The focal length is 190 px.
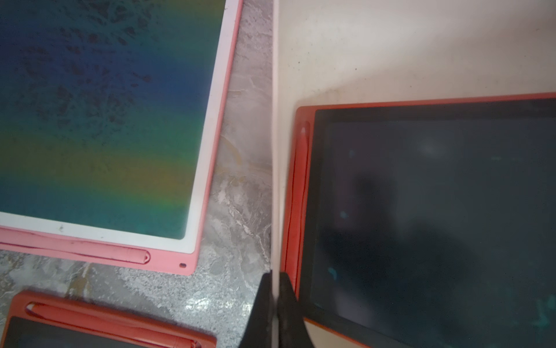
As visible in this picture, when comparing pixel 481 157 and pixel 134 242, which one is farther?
pixel 134 242

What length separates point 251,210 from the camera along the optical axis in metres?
0.153

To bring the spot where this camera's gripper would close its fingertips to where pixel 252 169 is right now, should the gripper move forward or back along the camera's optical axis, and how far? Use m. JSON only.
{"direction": "forward", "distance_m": 0.057}

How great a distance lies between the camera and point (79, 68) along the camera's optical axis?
135mm

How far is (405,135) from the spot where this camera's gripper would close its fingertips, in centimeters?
9.8

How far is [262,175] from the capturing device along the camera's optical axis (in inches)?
6.03

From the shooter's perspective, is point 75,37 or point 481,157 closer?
point 481,157

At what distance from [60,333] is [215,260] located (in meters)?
0.117

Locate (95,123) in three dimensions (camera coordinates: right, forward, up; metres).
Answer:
(-0.126, 0.137, 0.031)

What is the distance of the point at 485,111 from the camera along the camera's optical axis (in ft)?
0.300

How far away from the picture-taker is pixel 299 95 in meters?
0.150

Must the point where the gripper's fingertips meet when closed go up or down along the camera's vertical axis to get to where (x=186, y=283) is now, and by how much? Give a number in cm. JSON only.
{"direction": "down", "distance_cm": 3.0}

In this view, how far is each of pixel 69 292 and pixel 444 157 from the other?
0.838ft

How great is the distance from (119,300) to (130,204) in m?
0.070

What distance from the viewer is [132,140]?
13.9cm

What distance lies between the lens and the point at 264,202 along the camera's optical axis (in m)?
0.154

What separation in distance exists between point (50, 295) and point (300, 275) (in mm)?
180

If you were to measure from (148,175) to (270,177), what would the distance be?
3.48 inches

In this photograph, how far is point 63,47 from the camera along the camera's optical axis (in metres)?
0.134

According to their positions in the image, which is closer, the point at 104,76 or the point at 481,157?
the point at 481,157

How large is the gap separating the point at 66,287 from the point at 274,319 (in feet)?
0.548

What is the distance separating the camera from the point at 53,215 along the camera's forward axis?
136 mm

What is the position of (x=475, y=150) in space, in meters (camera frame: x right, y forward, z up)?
(0.094, 0.091, 0.009)

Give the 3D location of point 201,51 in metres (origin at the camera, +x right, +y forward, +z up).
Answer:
(-0.054, 0.142, 0.082)

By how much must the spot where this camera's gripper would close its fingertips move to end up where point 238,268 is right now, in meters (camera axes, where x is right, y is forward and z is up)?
(-0.029, 0.058, -0.021)
